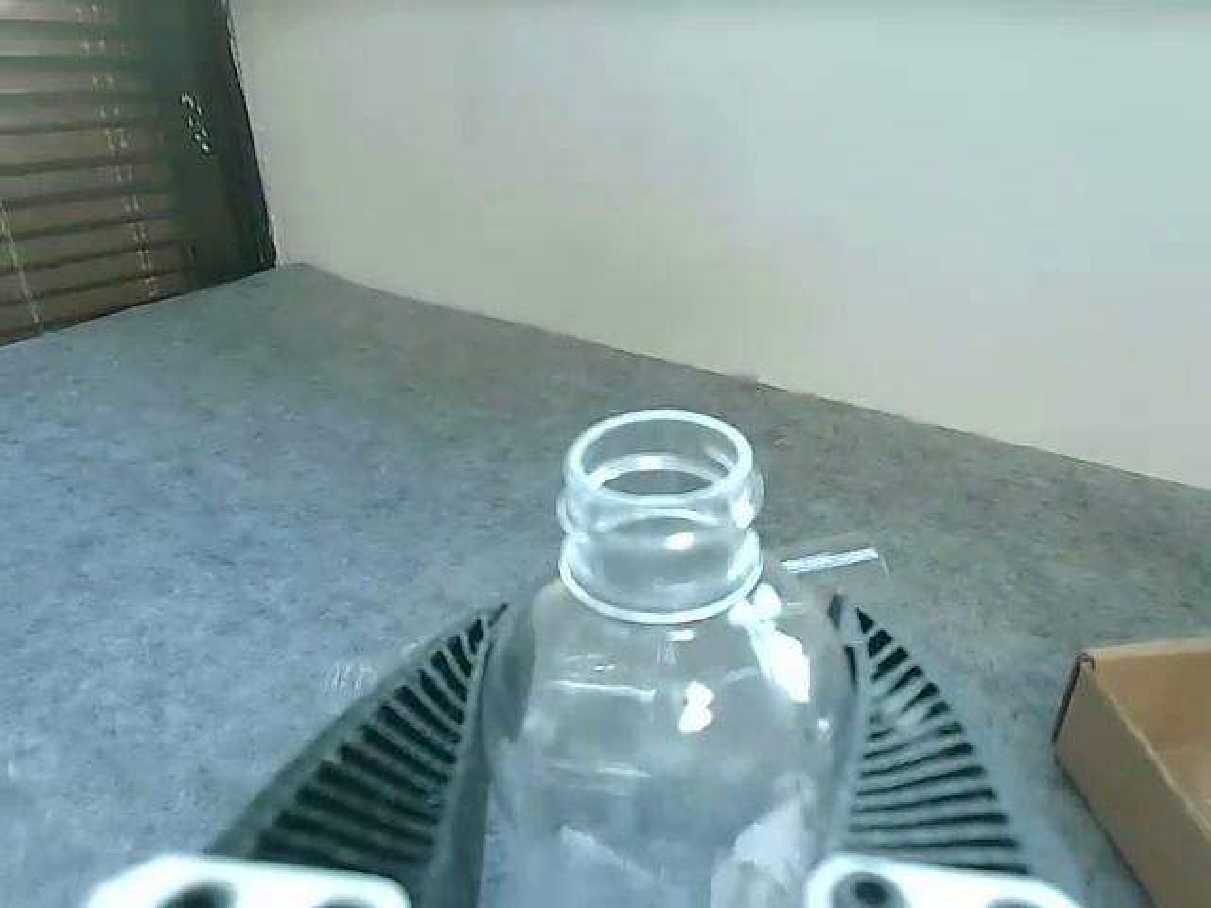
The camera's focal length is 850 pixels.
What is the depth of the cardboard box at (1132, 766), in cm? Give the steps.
Physical span ≈ 6.2 cm
Endpoints: (1132, 644), (1132, 867)
Span in the image = 867 - 644 = 223 px
Distance = focal length * physical span / span in the image = 850 * 6.2 / 223 = 23.6 cm
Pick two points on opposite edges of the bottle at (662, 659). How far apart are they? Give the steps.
Physical span ≈ 4.6 cm
Endpoints: (491, 659), (846, 659)
Span in the image = 846 - 491 = 355 px
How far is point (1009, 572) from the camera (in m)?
0.360
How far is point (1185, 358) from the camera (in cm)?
40.2
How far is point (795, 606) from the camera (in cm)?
10.9
